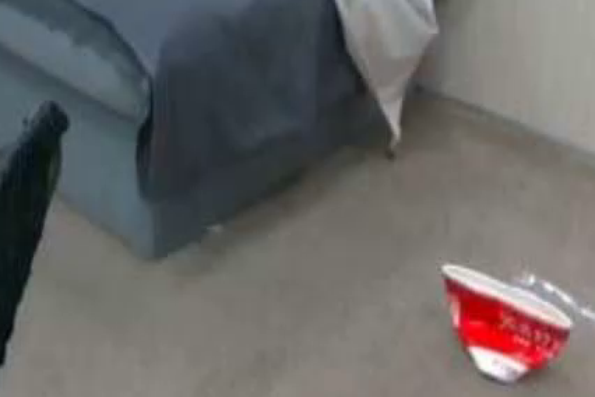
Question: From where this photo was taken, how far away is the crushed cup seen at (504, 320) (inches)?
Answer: The crushed cup seen at (504, 320) sits about 32.1 inches away.

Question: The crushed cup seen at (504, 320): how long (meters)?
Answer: 0.132 meters or so.

